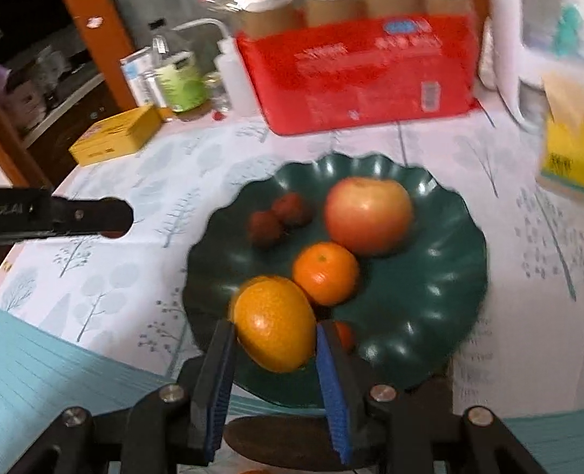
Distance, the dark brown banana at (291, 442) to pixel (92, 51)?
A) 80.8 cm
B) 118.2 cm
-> A)
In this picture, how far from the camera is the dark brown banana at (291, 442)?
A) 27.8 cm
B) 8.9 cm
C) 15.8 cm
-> C)
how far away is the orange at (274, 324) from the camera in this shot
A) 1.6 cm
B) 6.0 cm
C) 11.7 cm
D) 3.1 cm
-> C)
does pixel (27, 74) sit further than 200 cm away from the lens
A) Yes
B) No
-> B)
